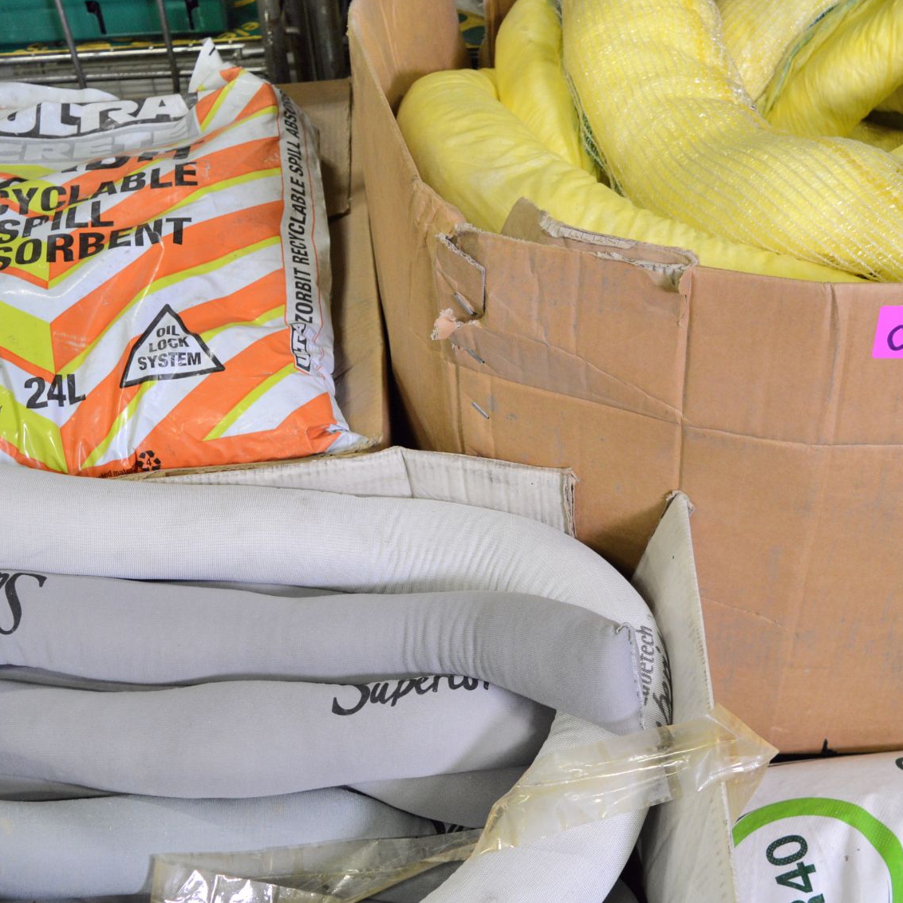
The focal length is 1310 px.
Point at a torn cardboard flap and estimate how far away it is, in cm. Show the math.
Position in the image: (599, 243)
Opposite edges: (509, 218), (695, 266)
Span in the image = √((695 − 509)² + (266 − 218)²) = 192 px
Physical span ≈ 11.7 cm
Distance = focal length × physical span / span in the image = 1310 × 11.7 / 192 = 79.8 cm
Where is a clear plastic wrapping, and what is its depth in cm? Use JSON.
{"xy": [368, 867], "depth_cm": 83.7}
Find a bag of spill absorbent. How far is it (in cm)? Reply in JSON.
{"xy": [92, 286], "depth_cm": 106.3}
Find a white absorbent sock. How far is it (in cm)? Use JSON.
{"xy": [253, 544], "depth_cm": 90.9}
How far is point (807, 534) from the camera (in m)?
0.868
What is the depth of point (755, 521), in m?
0.875
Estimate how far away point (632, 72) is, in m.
0.975
